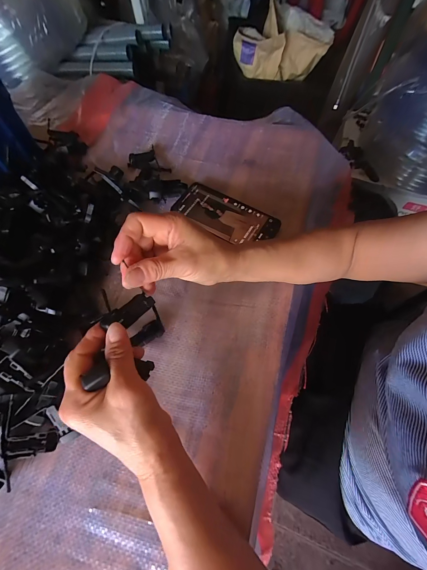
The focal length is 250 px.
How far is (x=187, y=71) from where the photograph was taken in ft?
3.18

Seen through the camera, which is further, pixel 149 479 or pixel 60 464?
pixel 60 464

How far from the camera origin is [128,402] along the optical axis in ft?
0.59

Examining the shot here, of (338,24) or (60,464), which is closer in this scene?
(60,464)

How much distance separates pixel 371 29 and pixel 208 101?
24.12 inches

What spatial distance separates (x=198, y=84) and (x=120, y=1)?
0.34 meters

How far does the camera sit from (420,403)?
0.21 metres

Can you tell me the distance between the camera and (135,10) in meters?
0.75

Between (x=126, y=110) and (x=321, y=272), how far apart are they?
0.54 m

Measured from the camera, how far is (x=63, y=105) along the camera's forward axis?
56.0 cm

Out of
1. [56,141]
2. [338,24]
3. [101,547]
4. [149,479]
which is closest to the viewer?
[149,479]

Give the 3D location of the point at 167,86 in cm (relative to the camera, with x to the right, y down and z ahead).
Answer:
(-18.1, -78.7, 98.3)

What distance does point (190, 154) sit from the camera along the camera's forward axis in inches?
18.64

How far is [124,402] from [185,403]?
122 mm

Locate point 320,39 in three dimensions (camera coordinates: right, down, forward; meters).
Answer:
(0.397, -0.914, 0.924)

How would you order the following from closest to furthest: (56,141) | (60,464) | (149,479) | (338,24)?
(149,479) < (60,464) < (56,141) < (338,24)

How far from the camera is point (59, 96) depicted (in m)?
0.58

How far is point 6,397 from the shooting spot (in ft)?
0.88

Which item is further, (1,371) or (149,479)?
(1,371)

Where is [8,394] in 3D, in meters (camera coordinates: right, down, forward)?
(-0.220, 0.117, 0.266)

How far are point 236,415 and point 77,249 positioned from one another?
0.28m

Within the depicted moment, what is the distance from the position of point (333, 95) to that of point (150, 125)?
839 millimetres

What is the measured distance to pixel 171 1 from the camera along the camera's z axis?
84.4 centimetres
